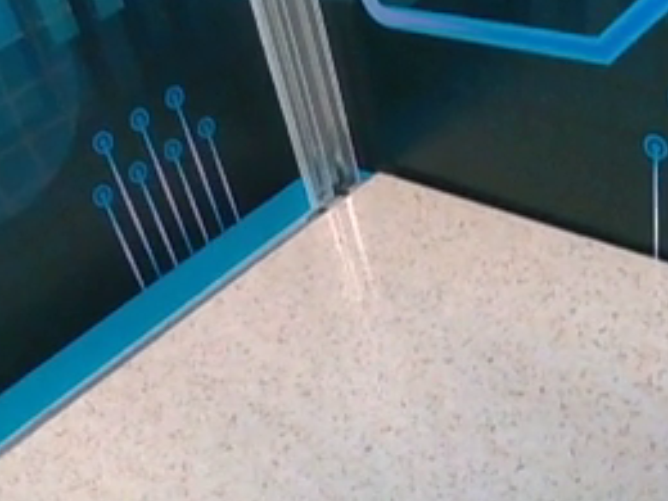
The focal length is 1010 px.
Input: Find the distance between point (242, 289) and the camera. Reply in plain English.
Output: About 0.809 meters from the camera.
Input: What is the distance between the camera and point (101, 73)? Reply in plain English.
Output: The depth is 0.767 meters.
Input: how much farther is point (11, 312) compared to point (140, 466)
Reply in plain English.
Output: Something like 0.102 meters.
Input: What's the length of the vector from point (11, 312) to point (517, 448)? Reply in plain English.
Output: About 0.401 meters apart.
